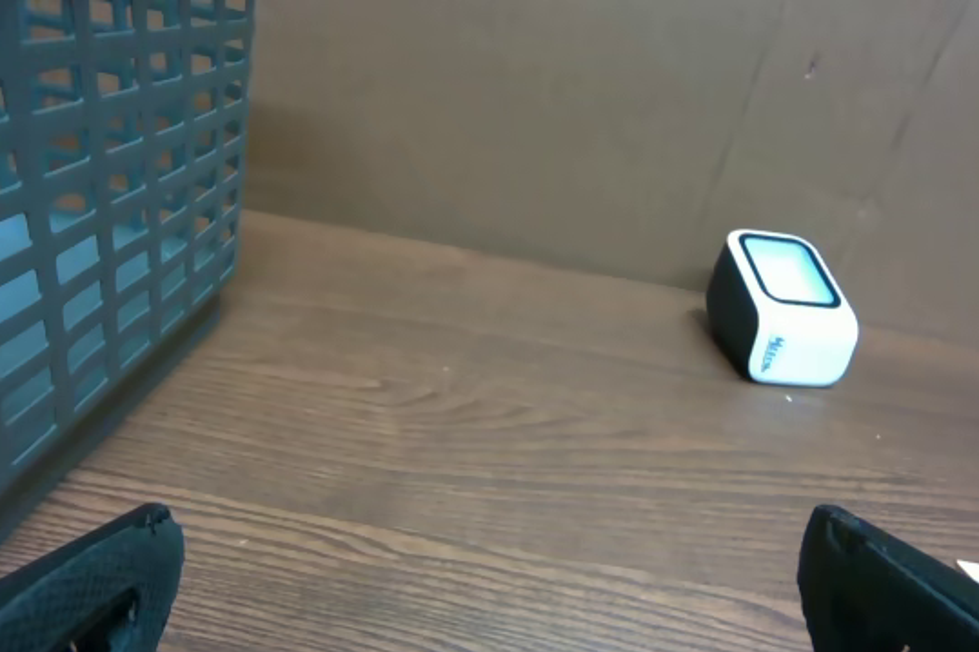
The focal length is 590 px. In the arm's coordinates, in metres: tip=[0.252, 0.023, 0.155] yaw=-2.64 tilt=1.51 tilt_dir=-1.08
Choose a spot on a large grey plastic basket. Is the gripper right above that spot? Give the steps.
Large grey plastic basket: pixel (46, 237)
Going straight down, the gripper lands: below the picture
Gap right in the picture: about -0.163 m
Gap up in the picture: about 0.145 m
Picture right, in the arm's axes = (cos(yaw), sin(yaw)) = (cos(-2.64), sin(-2.64)) = (-0.877, -0.481)
Picture up, in the arm's axes = (-sin(yaw), cos(yaw)) = (0.481, -0.877)
Move = gap right * picture right + gap up * picture up = -0.163 * (-0.877, -0.481) + 0.145 * (0.481, -0.877) = (0.213, -0.049) m
Target = tip + move = (0.252, 0.023) + (0.213, -0.049) = (0.465, -0.026) m
Length of the move = sqrt(0.213^2 + (-0.049)^2) = 0.219 m
Lined up (within 0.02 m)? 0.219 >= 0.02, so no
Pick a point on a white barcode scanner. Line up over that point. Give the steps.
White barcode scanner: pixel (781, 335)
Going straight down, the gripper lands: below the picture
Gap right in the picture: about 0.256 m
Gap up in the picture: about 0.330 m
Picture right, in the arm's axes = (cos(yaw), sin(yaw)) = (cos(-2.64), sin(-2.64)) = (-0.877, -0.481)
Picture up, in the arm's axes = (-sin(yaw), cos(yaw)) = (0.481, -0.877)
Move = gap right * picture right + gap up * picture up = 0.256 * (-0.877, -0.481) + 0.330 * (0.481, -0.877) = (-0.066, -0.413) m
Target = tip + move = (0.252, 0.023) + (-0.066, -0.413) = (0.186, -0.390) m
Length of the move = sqrt((-0.066)^2 + (-0.413)^2) = 0.418 m
Lined up before moving (within 0.02 m)? 0.418 >= 0.02, so no
